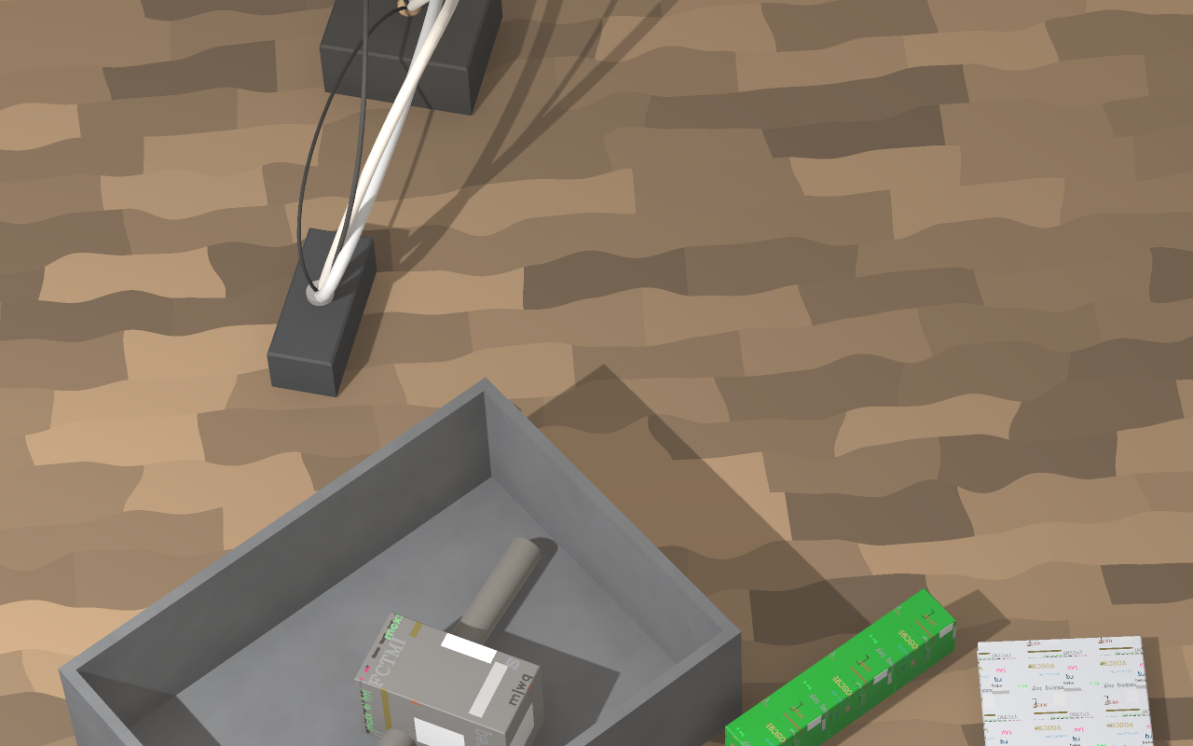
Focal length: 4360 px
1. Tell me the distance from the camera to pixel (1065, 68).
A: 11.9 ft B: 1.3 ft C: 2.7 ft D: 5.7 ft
A
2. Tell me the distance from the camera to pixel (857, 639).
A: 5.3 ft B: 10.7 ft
B
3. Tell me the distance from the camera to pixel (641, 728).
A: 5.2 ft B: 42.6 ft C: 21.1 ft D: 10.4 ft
D
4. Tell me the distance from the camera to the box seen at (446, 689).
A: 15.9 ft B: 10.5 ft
B
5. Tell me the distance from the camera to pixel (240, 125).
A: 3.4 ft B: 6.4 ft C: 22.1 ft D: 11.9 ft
D
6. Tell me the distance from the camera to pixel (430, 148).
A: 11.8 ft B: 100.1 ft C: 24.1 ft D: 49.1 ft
A
